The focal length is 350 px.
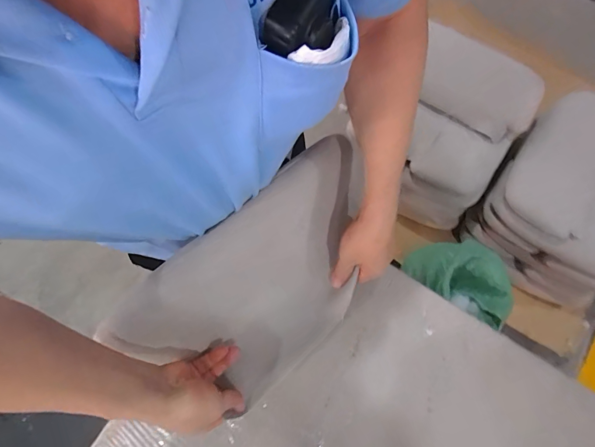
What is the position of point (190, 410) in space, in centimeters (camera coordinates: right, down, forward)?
(-12.0, 20.9, 38.7)

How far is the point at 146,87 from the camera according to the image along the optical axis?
0.616ft

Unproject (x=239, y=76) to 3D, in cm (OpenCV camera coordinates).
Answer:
(-3.6, -9.2, 21.7)

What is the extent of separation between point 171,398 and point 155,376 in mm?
31

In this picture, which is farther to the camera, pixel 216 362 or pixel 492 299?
pixel 492 299

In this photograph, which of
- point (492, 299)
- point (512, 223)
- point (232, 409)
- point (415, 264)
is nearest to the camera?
point (232, 409)

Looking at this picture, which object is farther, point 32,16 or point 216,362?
point 216,362

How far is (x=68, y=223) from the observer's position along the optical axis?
0.844ft

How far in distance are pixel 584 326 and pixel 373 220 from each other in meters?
1.180

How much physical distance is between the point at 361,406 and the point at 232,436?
0.203m

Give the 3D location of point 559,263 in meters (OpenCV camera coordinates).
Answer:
(0.754, 0.115, 0.996)

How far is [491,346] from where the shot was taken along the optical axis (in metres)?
0.544

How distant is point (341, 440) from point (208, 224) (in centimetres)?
38.9

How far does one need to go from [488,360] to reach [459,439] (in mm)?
125

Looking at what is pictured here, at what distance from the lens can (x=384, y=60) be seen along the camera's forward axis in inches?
14.78

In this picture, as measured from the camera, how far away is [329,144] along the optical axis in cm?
46.5

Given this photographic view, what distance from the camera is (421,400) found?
53.8 cm

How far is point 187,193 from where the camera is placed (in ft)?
0.999

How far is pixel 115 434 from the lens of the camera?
0.542 m

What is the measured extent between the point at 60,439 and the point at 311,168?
1.419m

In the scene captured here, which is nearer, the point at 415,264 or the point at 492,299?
the point at 492,299

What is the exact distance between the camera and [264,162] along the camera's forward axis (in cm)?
32.0

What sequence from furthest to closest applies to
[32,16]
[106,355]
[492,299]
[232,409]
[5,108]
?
[492,299], [232,409], [106,355], [5,108], [32,16]
